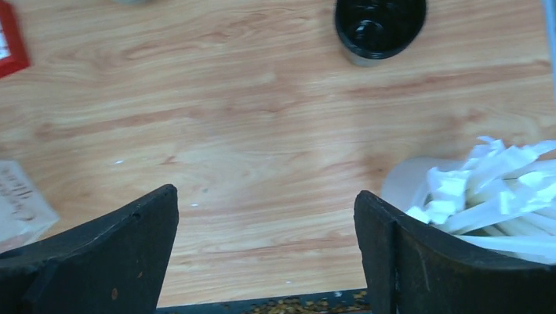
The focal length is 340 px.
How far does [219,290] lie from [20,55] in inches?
17.20

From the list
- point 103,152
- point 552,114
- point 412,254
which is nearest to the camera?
point 412,254

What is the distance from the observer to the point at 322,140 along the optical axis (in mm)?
445

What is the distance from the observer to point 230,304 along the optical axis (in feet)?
1.554

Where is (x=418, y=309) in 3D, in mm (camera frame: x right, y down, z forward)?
(33, 36, 79)

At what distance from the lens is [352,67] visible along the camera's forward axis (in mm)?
439

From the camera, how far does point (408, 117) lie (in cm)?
43.2

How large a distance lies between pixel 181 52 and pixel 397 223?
435mm

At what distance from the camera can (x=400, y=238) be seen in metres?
0.090

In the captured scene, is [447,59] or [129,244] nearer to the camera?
[129,244]

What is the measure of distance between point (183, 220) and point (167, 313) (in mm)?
138

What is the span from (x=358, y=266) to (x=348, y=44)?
0.282 m

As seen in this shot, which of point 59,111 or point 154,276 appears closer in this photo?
point 154,276

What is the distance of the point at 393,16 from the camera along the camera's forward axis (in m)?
0.362

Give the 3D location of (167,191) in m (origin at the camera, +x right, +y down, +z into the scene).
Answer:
(-0.045, 0.014, 0.136)

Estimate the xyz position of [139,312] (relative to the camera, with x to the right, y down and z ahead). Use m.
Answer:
(-0.045, 0.050, 0.109)

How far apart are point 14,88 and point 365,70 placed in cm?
50.8

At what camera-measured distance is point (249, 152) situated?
45.6 centimetres

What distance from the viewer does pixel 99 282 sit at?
0.279 ft

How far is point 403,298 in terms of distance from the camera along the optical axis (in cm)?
8.8

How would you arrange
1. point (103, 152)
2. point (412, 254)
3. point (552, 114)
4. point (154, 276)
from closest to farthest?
point (412, 254) → point (154, 276) → point (552, 114) → point (103, 152)

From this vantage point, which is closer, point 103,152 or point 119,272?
point 119,272

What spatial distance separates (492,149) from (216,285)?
381 mm
